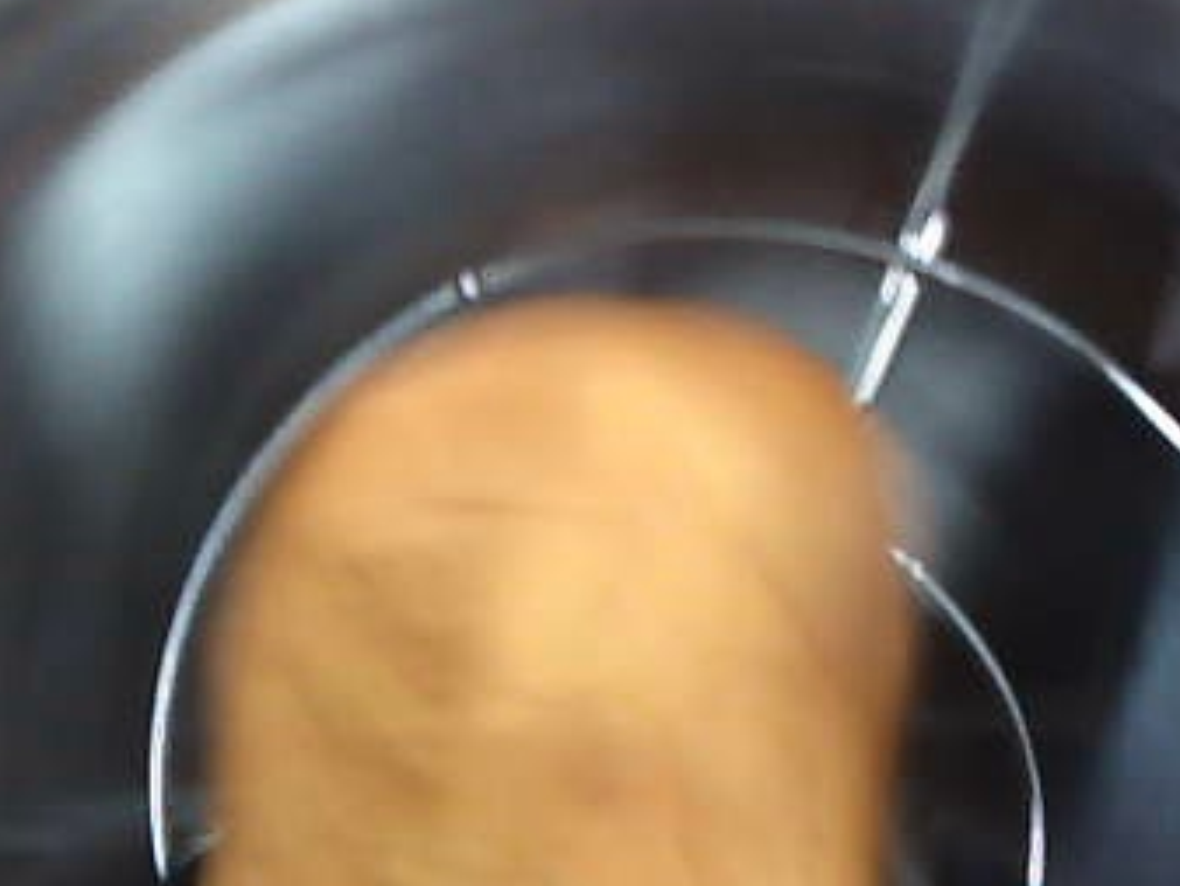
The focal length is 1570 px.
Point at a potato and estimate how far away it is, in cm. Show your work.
Location: (533, 842)
Endpoints: (215, 831), (898, 831)
Apparent size = 898 - 215 = 683 px
True size: about 4.3 cm
Distance from the camera = focal length * true size / apparent size = 1570 * 4.3 / 683 = 9.9 cm
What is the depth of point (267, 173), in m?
0.107
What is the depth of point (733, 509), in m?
0.097
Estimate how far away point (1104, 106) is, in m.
0.082
